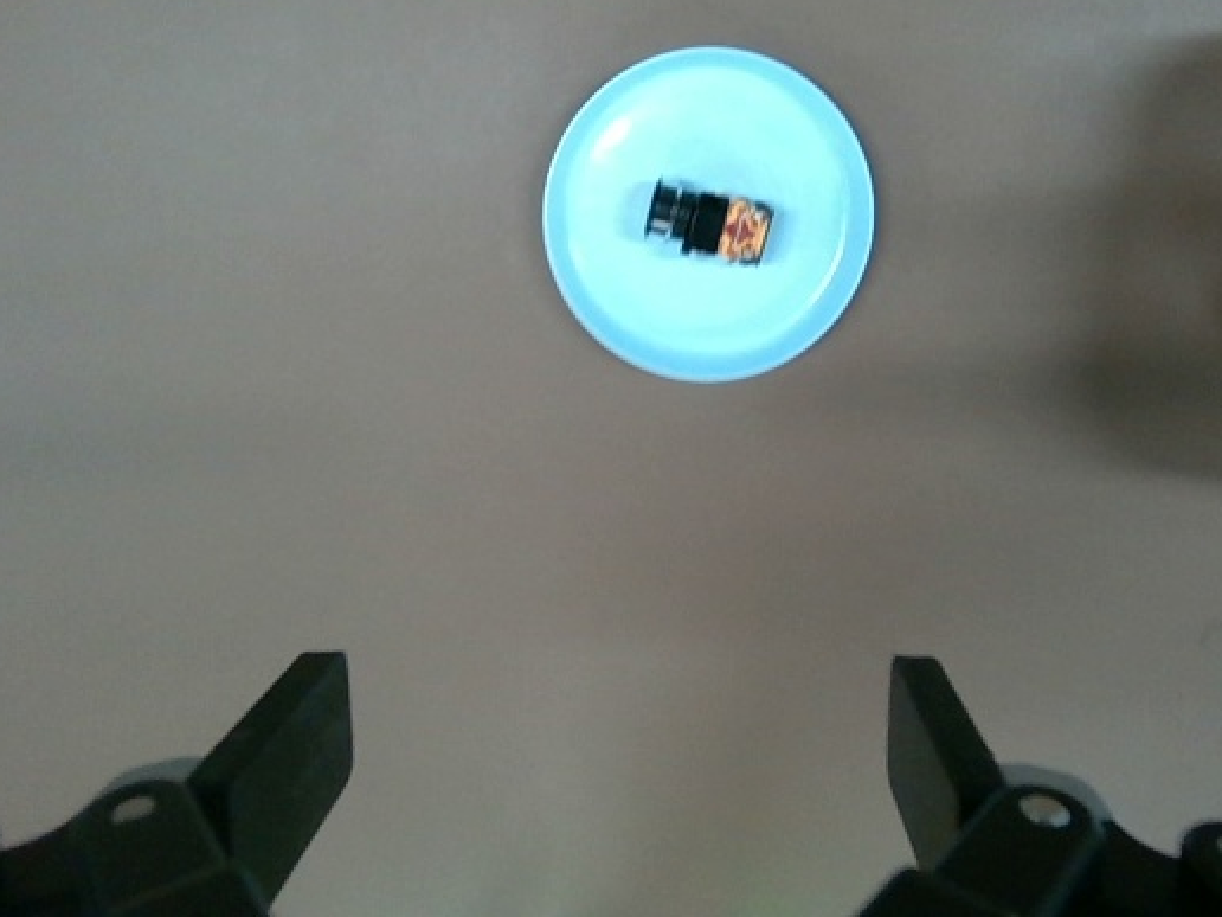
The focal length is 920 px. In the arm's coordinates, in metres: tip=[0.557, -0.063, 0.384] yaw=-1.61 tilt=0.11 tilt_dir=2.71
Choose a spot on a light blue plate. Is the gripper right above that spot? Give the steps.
Light blue plate: at (721, 122)
Where the gripper would land: (686, 341)
Gap right in the picture ≈ 0.022 m
Gap up in the picture ≈ 0.125 m
Picture right, in the arm's axes = (cos(yaw), sin(yaw)) = (cos(-1.61), sin(-1.61)) = (-0.039, -0.999)
Picture up, in the arm's axes = (-sin(yaw), cos(yaw)) = (0.999, -0.039)
Move = gap right · picture right + gap up · picture up = 0.022 · (-0.039, -0.999) + 0.125 · (0.999, -0.039) = (0.124, -0.027) m
Target = tip + move = (0.557, -0.063) + (0.124, -0.027) = (0.681, -0.090) m
Length of the move = √(0.124² + (-0.027)²) = 0.127 m
Lined up (within 0.02 m)? 0.127 ≥ 0.02, so no
